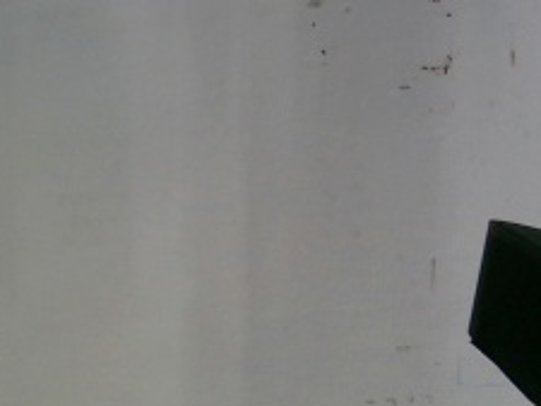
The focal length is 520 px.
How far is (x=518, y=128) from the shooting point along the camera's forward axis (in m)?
0.27

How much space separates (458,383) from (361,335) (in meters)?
0.05

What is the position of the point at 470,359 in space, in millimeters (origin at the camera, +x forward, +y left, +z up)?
(273, -96, -77)

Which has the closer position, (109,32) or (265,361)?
(109,32)

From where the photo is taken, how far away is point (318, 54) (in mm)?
249

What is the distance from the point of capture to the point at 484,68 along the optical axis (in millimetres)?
261

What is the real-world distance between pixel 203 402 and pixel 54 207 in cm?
12.1

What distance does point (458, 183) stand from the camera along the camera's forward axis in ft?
0.87

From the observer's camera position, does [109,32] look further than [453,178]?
No

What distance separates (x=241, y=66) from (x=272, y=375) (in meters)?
0.15

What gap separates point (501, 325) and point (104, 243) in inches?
7.36

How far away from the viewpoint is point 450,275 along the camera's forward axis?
10.54 inches

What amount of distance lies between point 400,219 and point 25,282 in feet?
0.60

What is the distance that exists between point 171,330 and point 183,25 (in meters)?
0.14

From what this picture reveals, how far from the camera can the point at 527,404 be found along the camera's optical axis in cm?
28.0

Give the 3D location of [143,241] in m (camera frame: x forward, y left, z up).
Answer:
(0.245, 0.061, -0.018)

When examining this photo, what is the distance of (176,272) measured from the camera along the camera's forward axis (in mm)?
249

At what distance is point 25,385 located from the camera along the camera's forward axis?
0.24m

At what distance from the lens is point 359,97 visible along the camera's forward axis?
25.3 cm

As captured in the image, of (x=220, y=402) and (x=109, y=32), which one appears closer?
(x=109, y=32)

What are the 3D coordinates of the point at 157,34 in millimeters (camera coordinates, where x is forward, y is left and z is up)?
(237, 52, 78)
